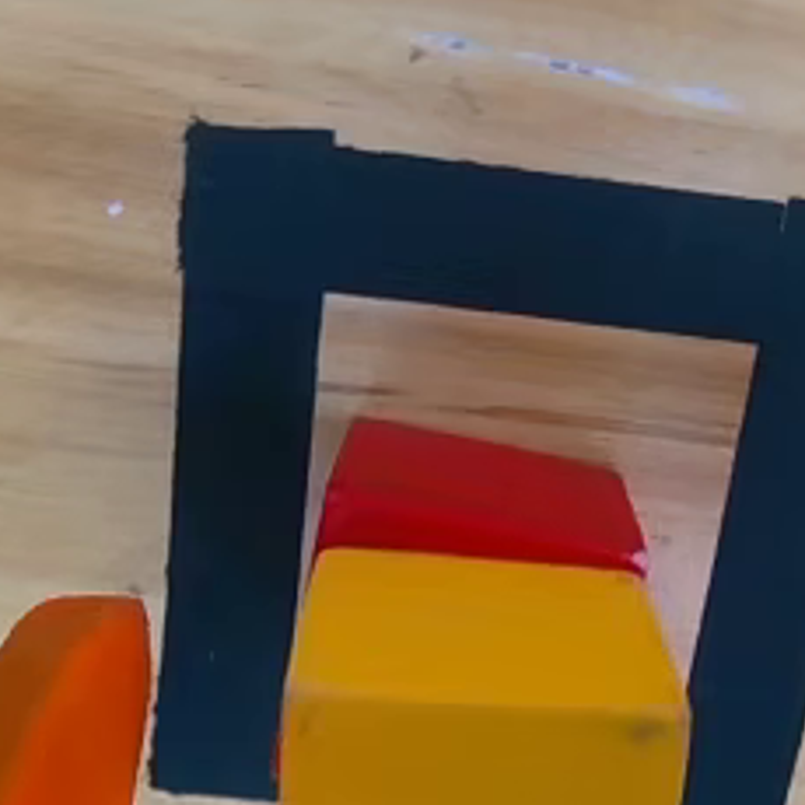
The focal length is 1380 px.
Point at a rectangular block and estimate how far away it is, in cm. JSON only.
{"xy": [481, 708], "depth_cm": 12.8}
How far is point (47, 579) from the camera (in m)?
0.209
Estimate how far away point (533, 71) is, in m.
0.184
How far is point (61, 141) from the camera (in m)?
0.187
